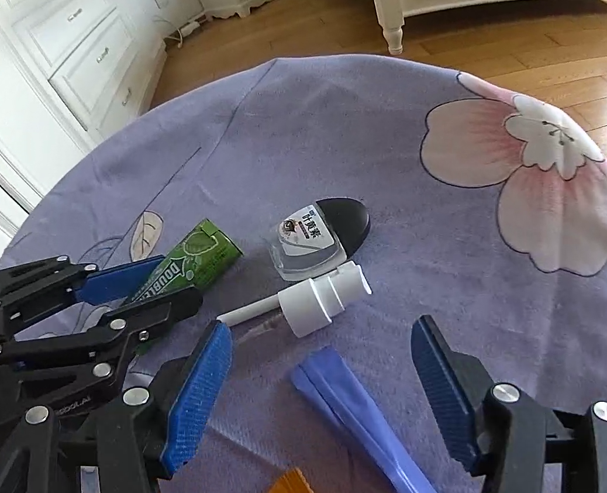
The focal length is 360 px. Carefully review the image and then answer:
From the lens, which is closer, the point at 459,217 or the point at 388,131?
the point at 459,217

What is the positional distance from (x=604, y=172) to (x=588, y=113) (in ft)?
3.565

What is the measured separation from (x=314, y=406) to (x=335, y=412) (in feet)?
0.033

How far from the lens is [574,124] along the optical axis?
15.7cm

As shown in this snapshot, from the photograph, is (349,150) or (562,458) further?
(349,150)

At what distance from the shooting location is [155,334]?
0.499ft

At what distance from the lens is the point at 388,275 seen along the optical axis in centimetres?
15.8

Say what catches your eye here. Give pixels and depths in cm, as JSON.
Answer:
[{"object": "whole creased blue wrapper", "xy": [371, 436], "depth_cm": 11.9}]

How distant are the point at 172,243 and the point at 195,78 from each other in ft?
5.916

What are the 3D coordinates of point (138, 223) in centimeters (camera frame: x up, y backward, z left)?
(1.5, -23.3, 11.5)

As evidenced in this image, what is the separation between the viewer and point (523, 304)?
13.0cm

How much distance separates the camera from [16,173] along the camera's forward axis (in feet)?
2.199

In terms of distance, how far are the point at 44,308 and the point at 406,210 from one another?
0.200 m

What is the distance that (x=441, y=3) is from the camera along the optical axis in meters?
1.110

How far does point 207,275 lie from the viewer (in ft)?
0.592

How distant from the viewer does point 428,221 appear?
0.164 m

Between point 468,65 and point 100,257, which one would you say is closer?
point 100,257

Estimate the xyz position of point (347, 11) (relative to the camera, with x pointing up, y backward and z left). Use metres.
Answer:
(1.279, -1.658, -0.229)
